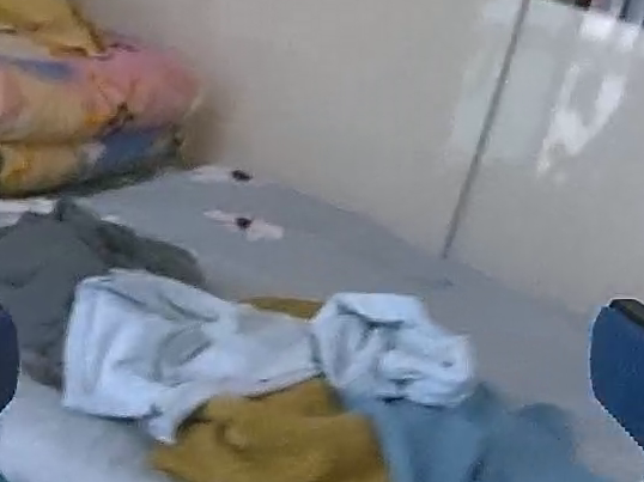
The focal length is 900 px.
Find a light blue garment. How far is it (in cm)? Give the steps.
Location: (149, 343)
Edges: (68, 328), (271, 392)
Size in pixels = √((271 - 68)² + (392 - 328)²) = 213 px
Physical size ≈ 16.3 cm
Depth = focal length · physical size / size in pixels = 900 · 16.3 / 213 = 68.9 cm
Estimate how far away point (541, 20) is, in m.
1.77
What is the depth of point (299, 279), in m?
1.19
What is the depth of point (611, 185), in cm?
171.8
